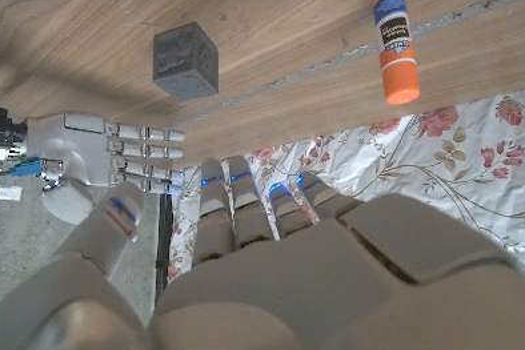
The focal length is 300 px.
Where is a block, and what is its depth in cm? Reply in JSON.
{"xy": [185, 60], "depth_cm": 31.5}
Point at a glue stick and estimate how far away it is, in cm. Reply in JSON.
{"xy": [393, 20], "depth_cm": 25.9}
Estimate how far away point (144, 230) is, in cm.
96.7
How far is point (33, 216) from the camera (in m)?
0.737
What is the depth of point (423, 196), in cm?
53.0
